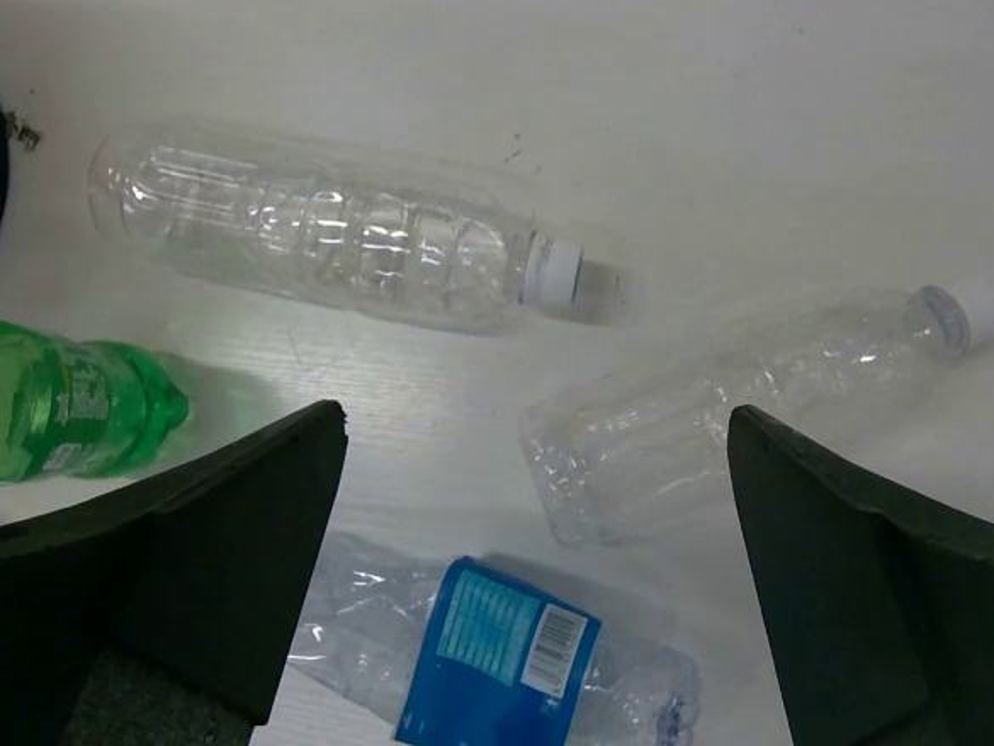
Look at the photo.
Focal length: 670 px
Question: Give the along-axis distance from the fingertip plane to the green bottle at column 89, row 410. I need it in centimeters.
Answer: 5.4 centimeters along the approach axis.

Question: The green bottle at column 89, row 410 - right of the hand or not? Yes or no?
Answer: no

